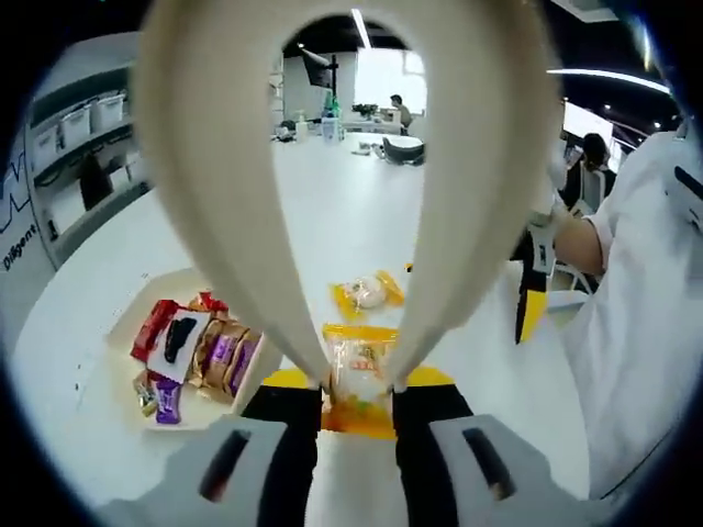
the spot at pixel (422,373) depth (from camera) (cm) = 9
farther object (the spot at pixel (171,255) | the spot at pixel (309,134)) = spot at pixel (309,134)
estimated depth of the spot at pixel (224,377) (cm) = 15
